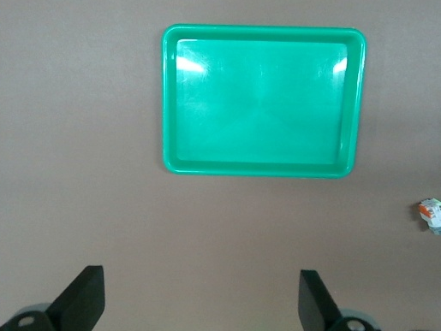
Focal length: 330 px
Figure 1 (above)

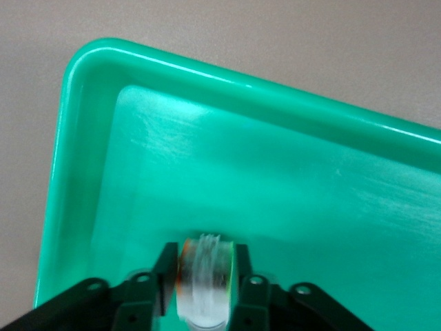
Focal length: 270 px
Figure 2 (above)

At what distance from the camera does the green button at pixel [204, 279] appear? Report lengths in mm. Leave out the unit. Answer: 144
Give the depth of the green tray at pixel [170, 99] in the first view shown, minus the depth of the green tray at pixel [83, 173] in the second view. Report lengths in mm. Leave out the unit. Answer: 405
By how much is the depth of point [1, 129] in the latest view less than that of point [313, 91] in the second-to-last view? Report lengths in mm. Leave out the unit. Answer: 398
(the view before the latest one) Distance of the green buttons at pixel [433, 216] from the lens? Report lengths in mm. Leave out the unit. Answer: 597
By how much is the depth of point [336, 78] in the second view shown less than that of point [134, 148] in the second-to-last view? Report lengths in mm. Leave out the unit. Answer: 458
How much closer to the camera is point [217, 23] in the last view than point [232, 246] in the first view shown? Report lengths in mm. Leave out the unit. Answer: 499
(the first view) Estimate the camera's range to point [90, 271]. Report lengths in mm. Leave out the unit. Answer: 146
